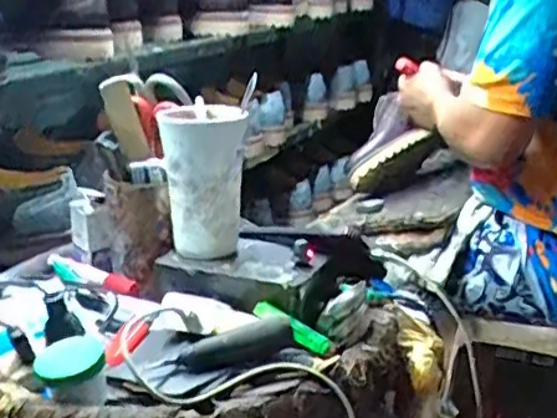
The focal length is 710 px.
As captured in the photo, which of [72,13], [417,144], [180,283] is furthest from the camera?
[417,144]

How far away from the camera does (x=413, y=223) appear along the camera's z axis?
98.8 centimetres

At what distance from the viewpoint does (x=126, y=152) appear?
2.426 feet

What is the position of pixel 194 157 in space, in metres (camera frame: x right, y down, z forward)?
(-0.076, -0.047, 0.648)

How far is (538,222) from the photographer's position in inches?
37.57

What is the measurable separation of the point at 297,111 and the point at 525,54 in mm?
784

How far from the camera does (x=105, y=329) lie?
64.5 centimetres

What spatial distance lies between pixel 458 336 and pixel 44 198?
0.585 meters

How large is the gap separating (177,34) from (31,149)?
327 millimetres

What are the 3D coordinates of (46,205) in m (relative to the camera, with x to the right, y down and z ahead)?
(-0.279, -0.004, 0.869)

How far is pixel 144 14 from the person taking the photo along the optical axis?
1.261 metres

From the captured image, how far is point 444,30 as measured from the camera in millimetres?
1799

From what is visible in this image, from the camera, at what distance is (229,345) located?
21.70 inches

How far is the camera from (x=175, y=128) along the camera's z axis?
2.120 ft

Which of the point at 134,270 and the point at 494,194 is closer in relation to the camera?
the point at 134,270

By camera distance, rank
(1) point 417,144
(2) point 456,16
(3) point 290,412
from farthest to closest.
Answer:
(2) point 456,16, (1) point 417,144, (3) point 290,412

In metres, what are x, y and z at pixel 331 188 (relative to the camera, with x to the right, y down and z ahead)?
(0.128, -0.050, 1.718)

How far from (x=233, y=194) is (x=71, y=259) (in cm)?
20.8

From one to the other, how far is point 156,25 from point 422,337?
0.839 m

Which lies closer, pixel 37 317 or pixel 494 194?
pixel 37 317

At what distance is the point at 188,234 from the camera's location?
683 millimetres

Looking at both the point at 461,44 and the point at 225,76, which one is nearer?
the point at 225,76

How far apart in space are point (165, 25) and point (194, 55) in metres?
0.070
